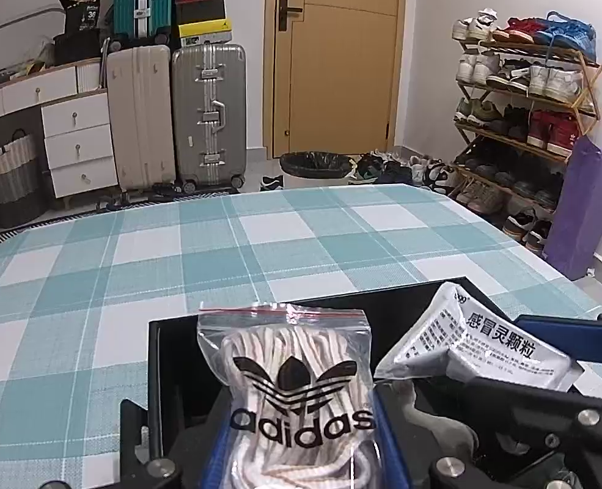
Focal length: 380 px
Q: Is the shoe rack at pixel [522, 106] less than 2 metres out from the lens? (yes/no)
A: yes
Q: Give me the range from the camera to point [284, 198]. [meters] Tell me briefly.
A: 0.515 metres from the camera.
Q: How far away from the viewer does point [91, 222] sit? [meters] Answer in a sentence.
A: It's 0.444 metres away.
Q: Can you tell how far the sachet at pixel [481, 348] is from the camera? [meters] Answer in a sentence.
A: The depth is 0.135 metres.
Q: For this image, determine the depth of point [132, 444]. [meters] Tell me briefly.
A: Roughly 0.111 metres.
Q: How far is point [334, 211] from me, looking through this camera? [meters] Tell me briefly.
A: 0.482 metres from the camera.
